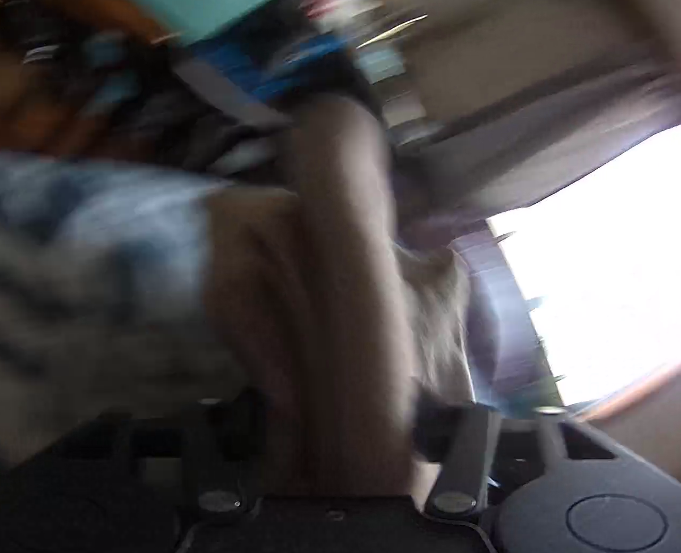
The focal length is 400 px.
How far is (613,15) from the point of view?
150.6 centimetres

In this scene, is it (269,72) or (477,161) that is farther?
(477,161)

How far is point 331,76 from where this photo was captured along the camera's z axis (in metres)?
1.099

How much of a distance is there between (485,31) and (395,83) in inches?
23.83

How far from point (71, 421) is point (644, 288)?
2.396 meters

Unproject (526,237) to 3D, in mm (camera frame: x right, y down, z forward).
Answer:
(947, -204, 1865)

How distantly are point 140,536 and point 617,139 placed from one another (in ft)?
7.333

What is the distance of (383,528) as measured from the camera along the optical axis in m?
0.054

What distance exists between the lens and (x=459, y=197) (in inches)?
70.93

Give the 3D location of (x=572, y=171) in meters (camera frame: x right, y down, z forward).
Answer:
(1.165, -0.539, 1.711)

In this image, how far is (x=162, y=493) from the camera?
5.6 cm

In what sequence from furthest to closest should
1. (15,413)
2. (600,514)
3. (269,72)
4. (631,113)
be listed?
(631,113) → (269,72) → (15,413) → (600,514)

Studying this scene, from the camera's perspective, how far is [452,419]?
0.098m

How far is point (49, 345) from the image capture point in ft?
0.439

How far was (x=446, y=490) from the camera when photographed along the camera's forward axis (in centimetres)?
6.2

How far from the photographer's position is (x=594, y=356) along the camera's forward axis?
1.827 meters

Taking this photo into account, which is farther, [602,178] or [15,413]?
[602,178]

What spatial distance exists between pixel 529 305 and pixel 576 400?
60.1 centimetres

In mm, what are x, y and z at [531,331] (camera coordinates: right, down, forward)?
(961, 269, 1823)

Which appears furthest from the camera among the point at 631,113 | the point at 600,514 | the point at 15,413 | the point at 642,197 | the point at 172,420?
the point at 642,197

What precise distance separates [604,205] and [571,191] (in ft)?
0.697

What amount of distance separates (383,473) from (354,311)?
0.046m

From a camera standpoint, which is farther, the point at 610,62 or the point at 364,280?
the point at 610,62
